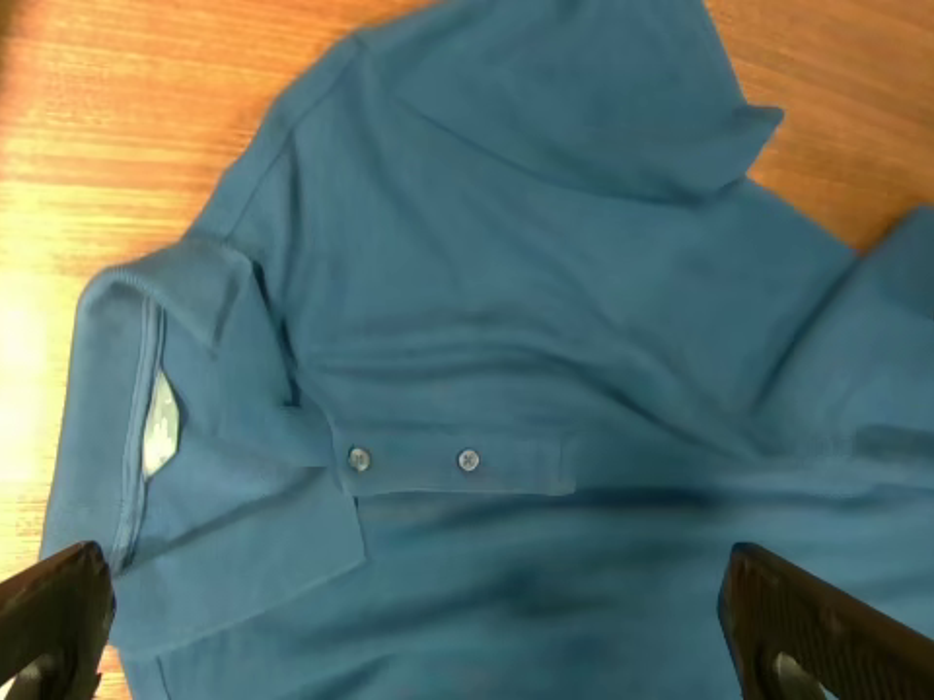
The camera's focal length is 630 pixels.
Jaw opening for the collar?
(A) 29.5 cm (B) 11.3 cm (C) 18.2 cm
B

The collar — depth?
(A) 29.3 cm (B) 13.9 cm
A

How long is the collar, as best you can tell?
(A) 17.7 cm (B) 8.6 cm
A

